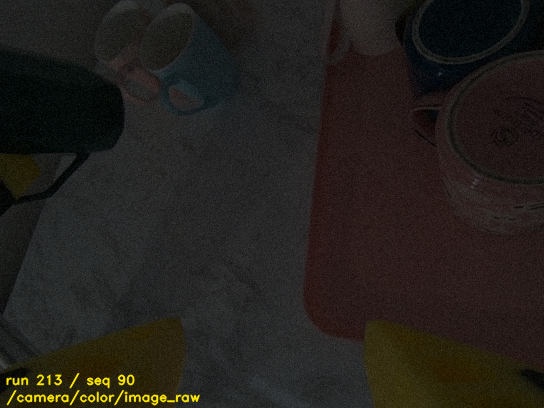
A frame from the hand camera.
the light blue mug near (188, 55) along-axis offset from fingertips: 12.4 inches.
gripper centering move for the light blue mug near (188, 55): Left by 3.6 inches and up by 2.8 inches.
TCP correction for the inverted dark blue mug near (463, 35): Right by 5.1 inches and up by 3.3 inches.
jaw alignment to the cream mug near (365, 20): Right by 3.3 inches and up by 4.0 inches.
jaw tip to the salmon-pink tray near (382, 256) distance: 9.1 inches.
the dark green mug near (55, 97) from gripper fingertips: 9.5 inches.
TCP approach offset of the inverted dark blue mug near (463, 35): 7.4 inches.
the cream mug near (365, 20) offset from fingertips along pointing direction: 11.2 inches.
